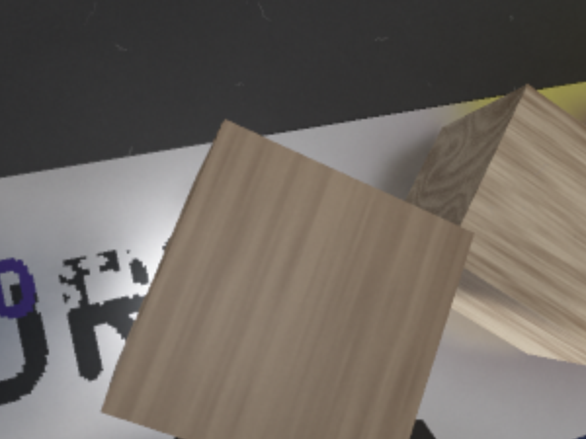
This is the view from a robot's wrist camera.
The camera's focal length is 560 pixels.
In which direction and by how much should the end effector translate sideways to align with the block @ (555, 231)?
5.3 cm to the right
In which direction and by how much should the end effector translate sideways to align with the cube @ (292, 319)?
0.2 cm to the left
In which direction and by how much should the end effector translate sideways to align with the point at (413, 6)?
3.0 cm to the right
Depth estimate for the cube @ (292, 319), please.
9.0 cm
gripper pushed 10 cm where it points... still short of the point at (413, 6)? Reply YES or NO.
NO
